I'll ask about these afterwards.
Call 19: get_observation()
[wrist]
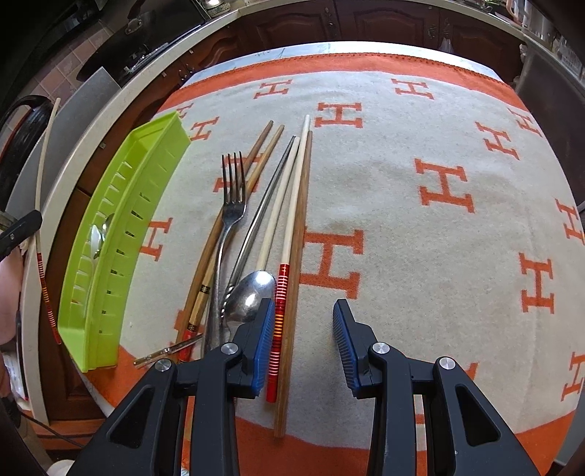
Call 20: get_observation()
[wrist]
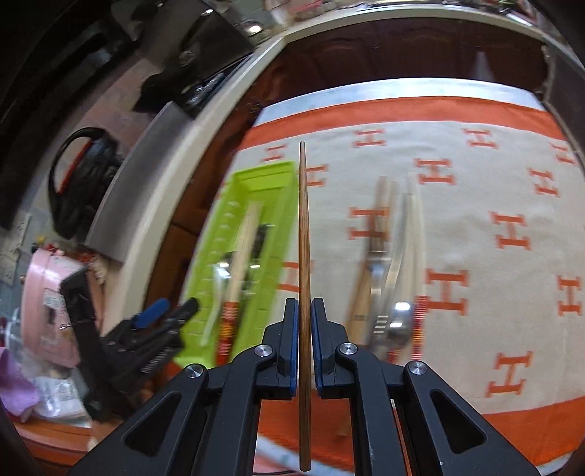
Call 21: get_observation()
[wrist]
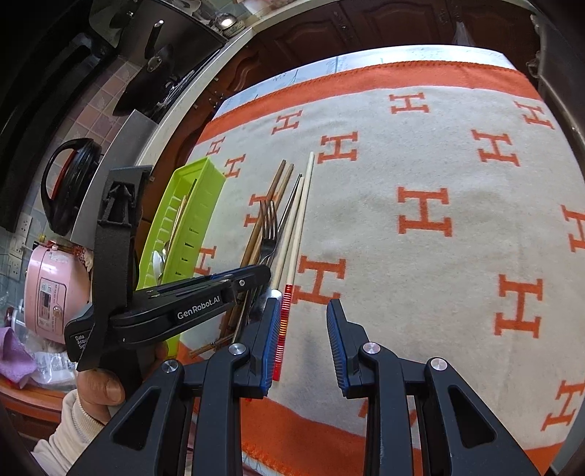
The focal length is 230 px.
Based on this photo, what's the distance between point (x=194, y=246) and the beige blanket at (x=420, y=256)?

276 millimetres

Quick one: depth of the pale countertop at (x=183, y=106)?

426 millimetres

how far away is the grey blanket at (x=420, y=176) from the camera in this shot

175 millimetres

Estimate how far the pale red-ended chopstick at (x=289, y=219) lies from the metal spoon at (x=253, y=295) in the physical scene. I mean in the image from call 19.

58 millimetres

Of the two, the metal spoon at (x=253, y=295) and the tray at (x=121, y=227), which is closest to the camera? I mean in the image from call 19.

the metal spoon

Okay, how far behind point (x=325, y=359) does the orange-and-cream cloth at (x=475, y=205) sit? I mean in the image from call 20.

120 millimetres

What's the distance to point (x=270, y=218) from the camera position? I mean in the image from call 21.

244 millimetres

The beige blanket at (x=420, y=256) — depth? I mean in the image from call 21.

158 millimetres

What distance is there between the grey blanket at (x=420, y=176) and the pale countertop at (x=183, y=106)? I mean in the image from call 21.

569 millimetres

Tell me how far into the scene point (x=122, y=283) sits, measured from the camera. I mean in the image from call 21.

94 millimetres

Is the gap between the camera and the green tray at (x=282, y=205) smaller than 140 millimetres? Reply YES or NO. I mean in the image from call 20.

NO

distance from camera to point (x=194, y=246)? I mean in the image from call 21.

287 millimetres

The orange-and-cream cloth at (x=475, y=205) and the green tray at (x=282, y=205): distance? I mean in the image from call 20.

232 millimetres

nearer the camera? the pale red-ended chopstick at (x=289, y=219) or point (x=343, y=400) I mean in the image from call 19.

point (x=343, y=400)

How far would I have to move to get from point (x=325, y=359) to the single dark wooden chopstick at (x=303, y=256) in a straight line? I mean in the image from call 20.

71 millimetres

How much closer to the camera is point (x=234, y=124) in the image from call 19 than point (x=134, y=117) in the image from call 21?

141 millimetres

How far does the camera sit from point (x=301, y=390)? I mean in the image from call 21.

168 millimetres

